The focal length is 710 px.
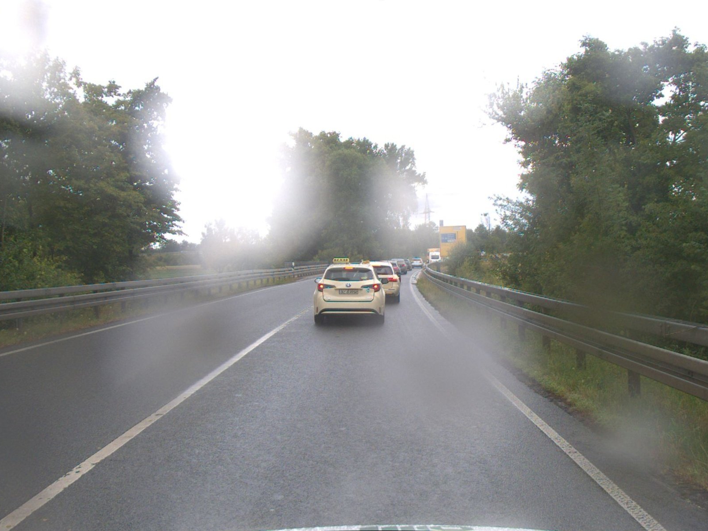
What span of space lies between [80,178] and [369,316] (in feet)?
44.2

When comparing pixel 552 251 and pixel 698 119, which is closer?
pixel 698 119

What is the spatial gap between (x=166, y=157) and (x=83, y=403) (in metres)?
21.5

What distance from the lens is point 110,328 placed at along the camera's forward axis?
54.6 feet

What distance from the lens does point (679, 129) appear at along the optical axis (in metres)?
16.3

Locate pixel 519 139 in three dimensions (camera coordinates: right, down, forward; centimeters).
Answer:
(627, -456, 2687)

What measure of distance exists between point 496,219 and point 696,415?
60.5 feet

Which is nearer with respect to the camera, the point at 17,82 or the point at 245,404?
the point at 245,404

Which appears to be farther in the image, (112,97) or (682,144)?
(112,97)

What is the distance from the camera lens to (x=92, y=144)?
86.0ft

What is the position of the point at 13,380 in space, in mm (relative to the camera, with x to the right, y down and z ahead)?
(-4397, 1420, 9398)

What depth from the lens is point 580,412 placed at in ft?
23.8

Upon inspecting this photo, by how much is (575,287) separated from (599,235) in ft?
10.7

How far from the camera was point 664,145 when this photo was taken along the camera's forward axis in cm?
1639

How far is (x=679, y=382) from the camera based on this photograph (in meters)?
6.11

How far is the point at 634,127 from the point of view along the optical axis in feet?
61.3

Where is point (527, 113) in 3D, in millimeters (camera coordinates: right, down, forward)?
(5656, -4739, 23083)

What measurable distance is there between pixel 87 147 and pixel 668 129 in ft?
64.2

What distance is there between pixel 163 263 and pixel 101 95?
23.9 ft

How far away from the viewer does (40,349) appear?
12.5 metres

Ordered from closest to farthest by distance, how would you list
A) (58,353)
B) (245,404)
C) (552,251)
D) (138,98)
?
(245,404) < (58,353) < (552,251) < (138,98)

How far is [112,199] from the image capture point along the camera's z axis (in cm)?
2534

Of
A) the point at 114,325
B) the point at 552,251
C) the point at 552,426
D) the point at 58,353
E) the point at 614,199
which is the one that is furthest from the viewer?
the point at 552,251
